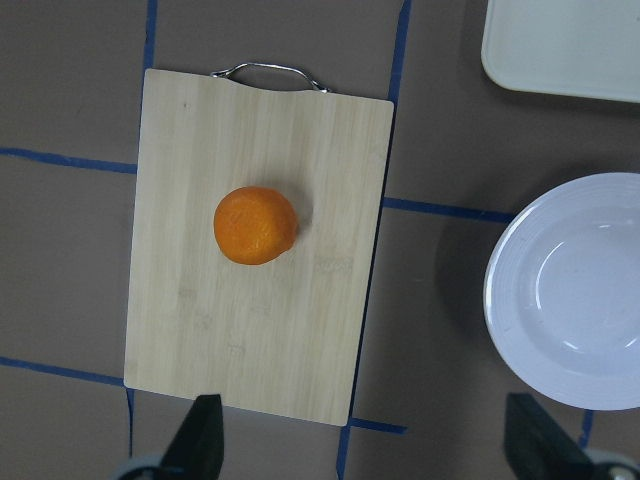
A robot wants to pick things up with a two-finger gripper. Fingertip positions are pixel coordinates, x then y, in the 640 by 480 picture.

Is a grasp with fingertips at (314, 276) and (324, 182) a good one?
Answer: No

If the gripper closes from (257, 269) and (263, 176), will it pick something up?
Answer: Yes

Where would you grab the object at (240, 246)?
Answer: [[231, 178], [282, 266]]

